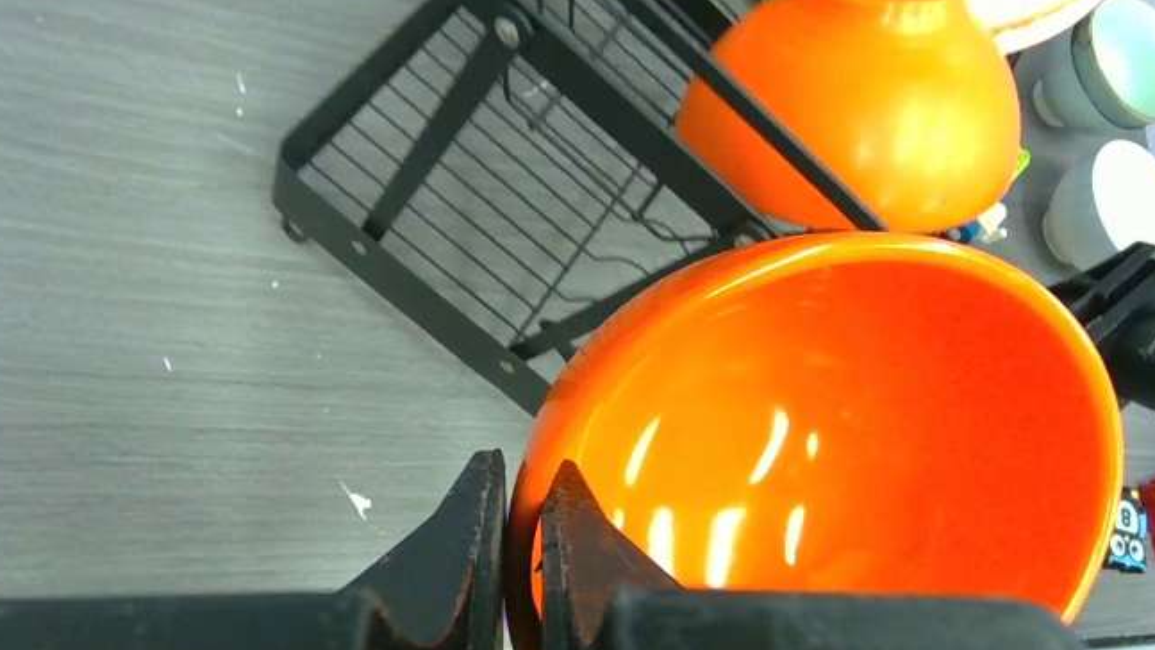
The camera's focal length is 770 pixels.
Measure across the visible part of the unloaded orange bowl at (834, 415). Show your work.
True size ≈ 10.2 cm
Edges: (514, 492), (1114, 401)
Size in pixels = √((1114 - 514)² + (492 - 401)²) = 607 px
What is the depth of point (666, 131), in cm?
22.9
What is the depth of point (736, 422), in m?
0.16
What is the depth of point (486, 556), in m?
0.10
